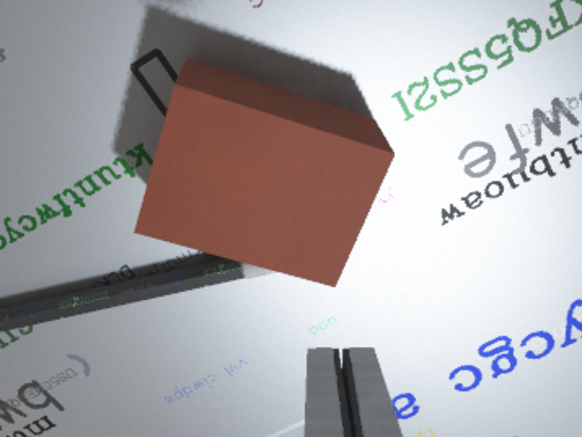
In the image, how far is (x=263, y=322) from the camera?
0.246 meters

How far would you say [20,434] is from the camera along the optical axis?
0.267 m

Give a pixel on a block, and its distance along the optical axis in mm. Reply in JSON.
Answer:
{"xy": [263, 175], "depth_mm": 181}

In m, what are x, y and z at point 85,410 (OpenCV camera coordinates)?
(-0.088, 0.082, 0.262)

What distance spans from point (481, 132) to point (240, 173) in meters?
0.090

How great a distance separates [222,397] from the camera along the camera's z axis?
0.863ft

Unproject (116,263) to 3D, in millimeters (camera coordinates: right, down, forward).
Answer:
(-66, 17, 230)

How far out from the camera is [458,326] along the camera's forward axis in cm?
25.3

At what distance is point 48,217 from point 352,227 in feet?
0.366

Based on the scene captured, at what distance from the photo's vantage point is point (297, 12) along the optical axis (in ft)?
0.629

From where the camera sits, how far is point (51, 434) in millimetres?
268

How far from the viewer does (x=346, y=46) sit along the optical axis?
19.8 centimetres

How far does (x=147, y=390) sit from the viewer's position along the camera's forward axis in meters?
0.259

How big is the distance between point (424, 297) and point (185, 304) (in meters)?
0.095

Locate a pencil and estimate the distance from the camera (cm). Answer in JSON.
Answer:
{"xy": [90, 300], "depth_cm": 22.6}
